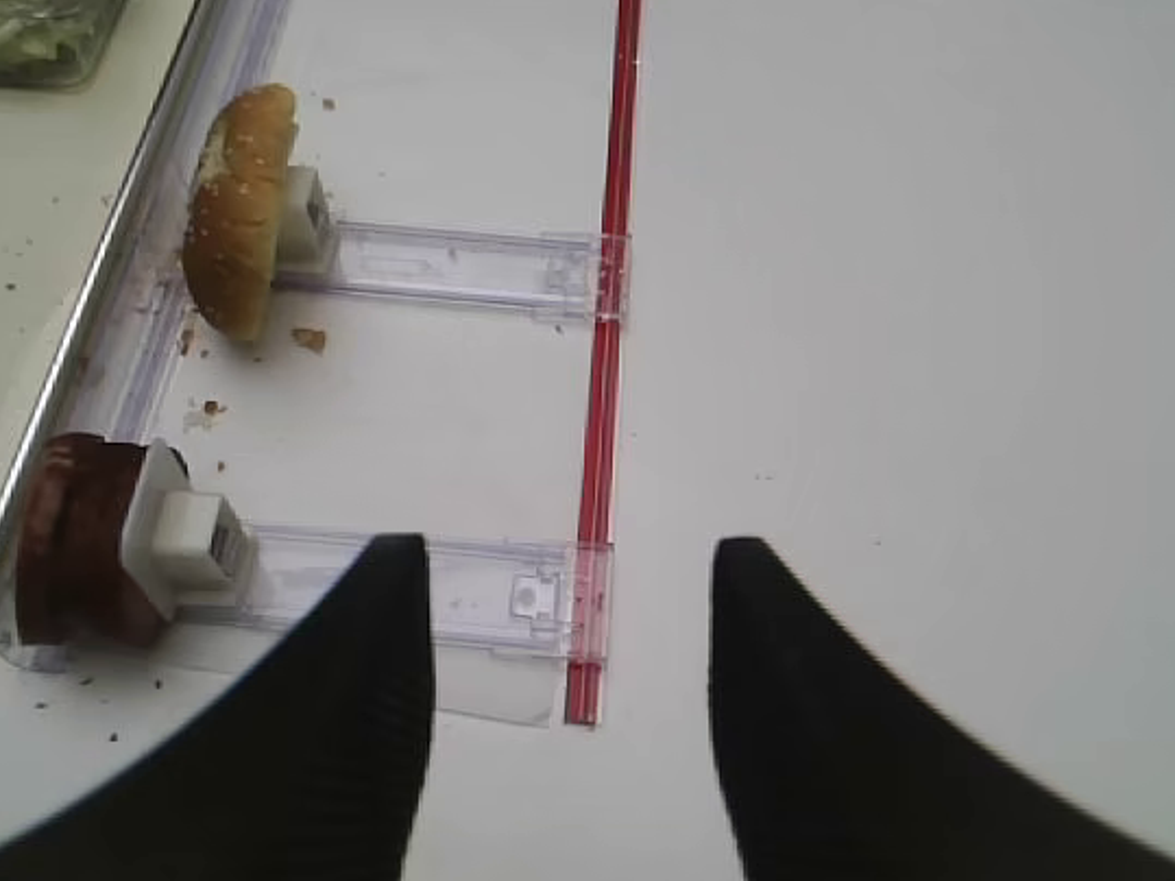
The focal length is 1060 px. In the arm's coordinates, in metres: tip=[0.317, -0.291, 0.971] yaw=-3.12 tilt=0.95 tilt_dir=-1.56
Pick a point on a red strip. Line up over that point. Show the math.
Red strip: at (598, 467)
Spot straight below the gripper: (558, 864)
Gap right in the image: about 0.014 m
Gap up in the image: about 0.124 m
Image right, in the arm's axes = (cos(yaw), sin(yaw)) = (cos(-3.12), sin(-3.12)) = (-1.000, -0.022)
Image up, in the arm's axes = (-sin(yaw), cos(yaw)) = (0.022, -1.000)
Move = gap right * image right + gap up * image up = 0.014 * (-1.000, -0.022) + 0.124 * (0.022, -1.000) = (-0.011, -0.124) m
Goal = tip + move = (0.317, -0.291) + (-0.011, -0.124) = (0.306, -0.415) m
Length of the move = sqrt((-0.011)^2 + (-0.124)^2) = 0.124 m
Lined up already (within 0.02 m)? 0.124 >= 0.02, so no
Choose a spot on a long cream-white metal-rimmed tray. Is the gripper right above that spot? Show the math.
Long cream-white metal-rimmed tray: at (7, 192)
Spot straight below the gripper: (558, 864)
Gap right in the image: about -0.220 m
Gap up in the image: about 0.237 m
Image right, in the arm's axes = (cos(yaw), sin(yaw)) = (cos(-3.12), sin(-3.12)) = (-1.000, -0.022)
Image up, in the arm's axes = (-sin(yaw), cos(yaw)) = (0.022, -1.000)
Move = gap right * image right + gap up * image up = -0.220 * (-1.000, -0.022) + 0.237 * (0.022, -1.000) = (0.225, -0.232) m
Goal = tip + move = (0.317, -0.291) + (0.225, -0.232) = (0.542, -0.523) m
Length of the move = sqrt(0.225^2 + (-0.232)^2) = 0.323 m
Lined up (within 0.02 m)? 0.323 >= 0.02, so no
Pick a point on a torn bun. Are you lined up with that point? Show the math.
Torn bun: at (240, 188)
Spot straight below the gripper: (558, 864)
Gap right in the image: about -0.103 m
Gap up in the image: about 0.183 m
Image right, in the arm's axes = (cos(yaw), sin(yaw)) = (cos(-3.12), sin(-3.12)) = (-1.000, -0.022)
Image up, in the arm's axes = (-sin(yaw), cos(yaw)) = (0.022, -1.000)
Move = gap right * image right + gap up * image up = -0.103 * (-1.000, -0.022) + 0.183 * (0.022, -1.000) = (0.107, -0.181) m
Goal = tip + move = (0.317, -0.291) + (0.107, -0.181) = (0.424, -0.472) m
Length of the move = sqrt(0.107^2 + (-0.181)^2) = 0.210 m
Lined up (within 0.02 m)? 0.210 >= 0.02, so no
